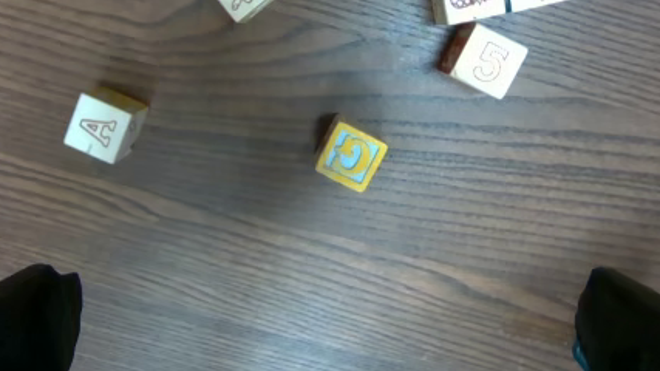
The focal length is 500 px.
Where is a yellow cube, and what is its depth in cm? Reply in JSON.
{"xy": [350, 152], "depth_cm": 26.5}
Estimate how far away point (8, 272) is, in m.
0.32
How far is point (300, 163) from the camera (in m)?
0.30
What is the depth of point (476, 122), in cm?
29.1
